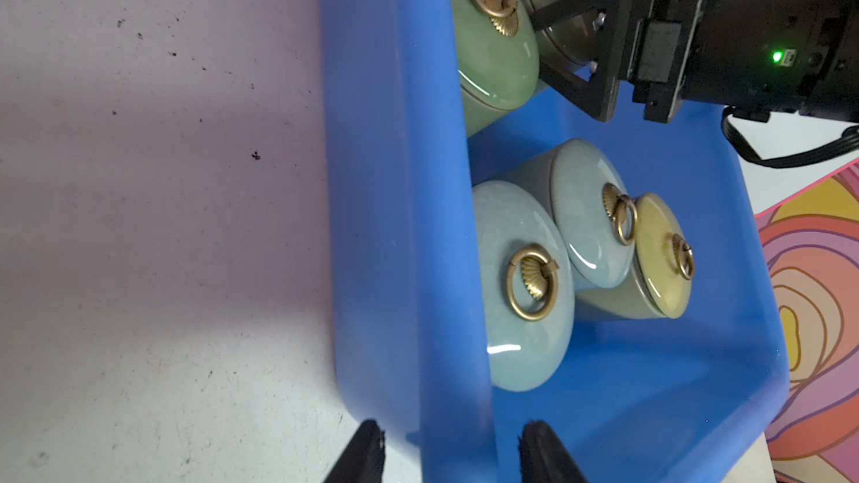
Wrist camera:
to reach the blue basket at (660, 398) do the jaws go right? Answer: yes
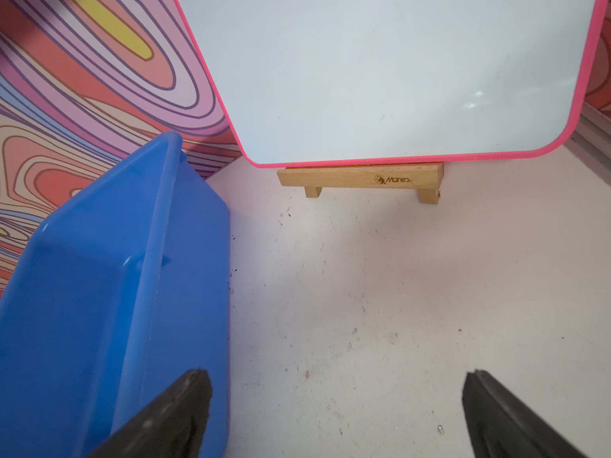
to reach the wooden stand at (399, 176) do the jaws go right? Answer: yes
